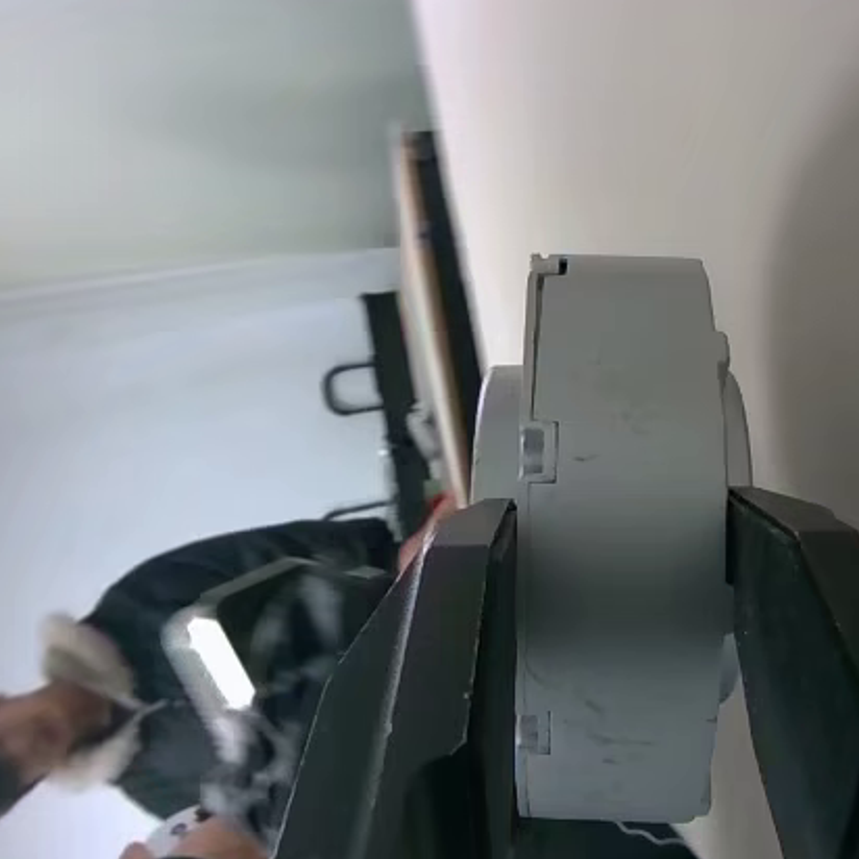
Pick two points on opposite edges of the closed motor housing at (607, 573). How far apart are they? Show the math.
Real size ≈ 7.6 cm
Opposite edges: (600, 817), (618, 256)
Size in pixels = √((618 - 600)² + (817 - 256)²) = 561 px
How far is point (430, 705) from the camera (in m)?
0.06
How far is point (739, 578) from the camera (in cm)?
9.2
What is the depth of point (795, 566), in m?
0.08
